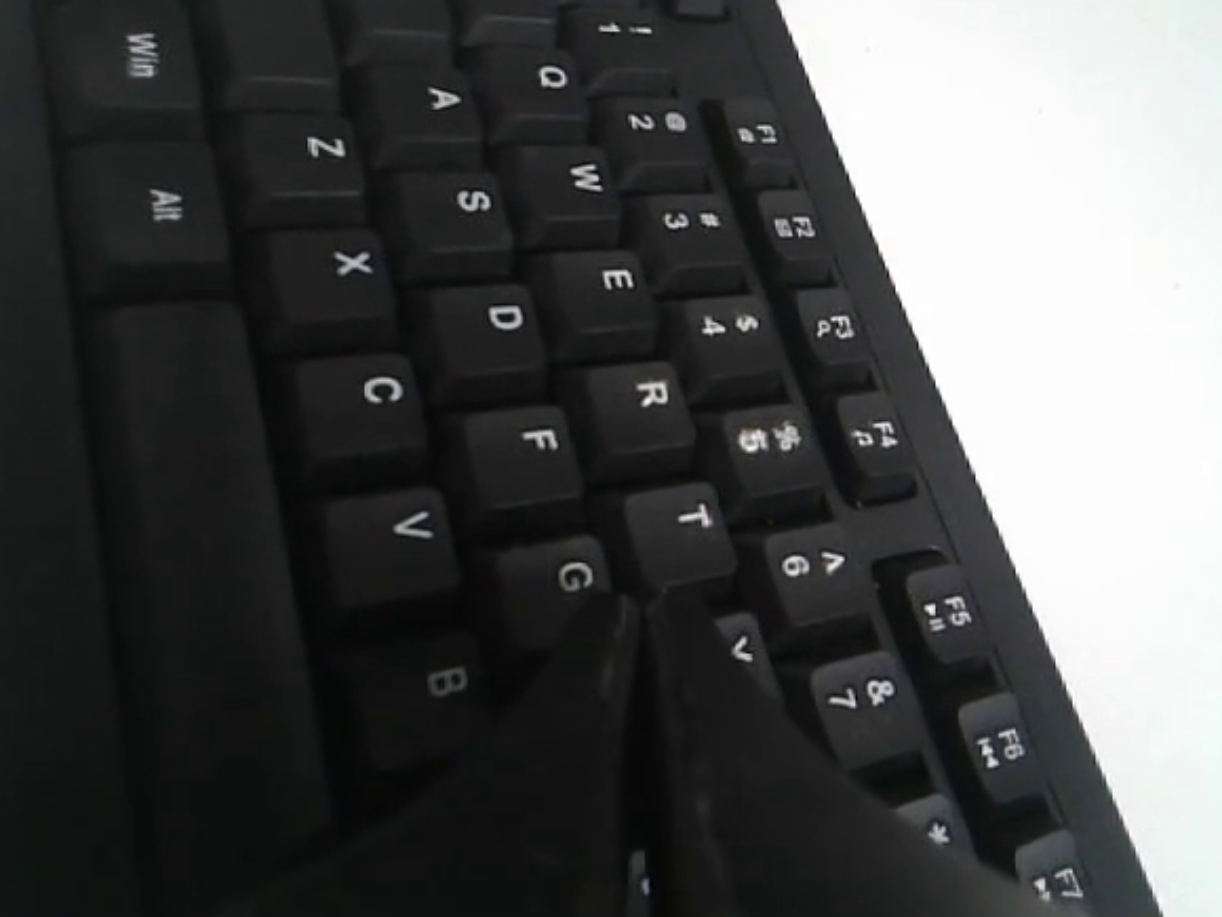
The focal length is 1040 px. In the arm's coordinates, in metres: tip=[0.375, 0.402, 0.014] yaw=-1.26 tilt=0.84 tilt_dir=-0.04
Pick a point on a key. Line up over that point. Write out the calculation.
Key: at (148, 230)
Going straight down, the gripper lands at: (618, 731)
Error right in the image: about -0.063 m
Error up in the image: about 0.057 m
Image right, in the arm's axes = (cos(yaw), sin(yaw)) = (cos(-1.26), sin(-1.26)) = (0.306, -0.952)
Image up, in the arm's axes = (-sin(yaw), cos(yaw)) = (0.952, 0.306)
Move = error right * image right + error up * image up = -0.063 * (0.306, -0.952) + 0.057 * (0.952, 0.306) = (0.035, 0.077) m
New position = tip + move = (0.375, 0.402) + (0.035, 0.077) = (0.410, 0.479) m
Length of the move = sqrt(0.035^2 + 0.077^2) = 0.085 m
Already lined up (within 0.02 m)? 0.085 >= 0.02, so no
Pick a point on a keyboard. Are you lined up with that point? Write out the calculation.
Keyboard: at (451, 304)
Going straight down, the gripper lands at: (618, 731)
Error right in the image: about -0.025 m
Error up in the image: about 0.054 m
Image right, in the arm's axes = (cos(yaw), sin(yaw)) = (cos(-1.26), sin(-1.26)) = (0.306, -0.952)
Image up, in the arm's axes = (-sin(yaw), cos(yaw)) = (0.952, 0.306)
Move = error right * image right + error up * image up = -0.025 * (0.306, -0.952) + 0.054 * (0.952, 0.306) = (0.044, 0.040) m
New position = tip + move = (0.375, 0.402) + (0.044, 0.040) = (0.419, 0.442) m
Length of the move = sqrt(0.044^2 + 0.040^2) = 0.059 m
Lined up (within 0.02 m)? 0.059 >= 0.02, so no
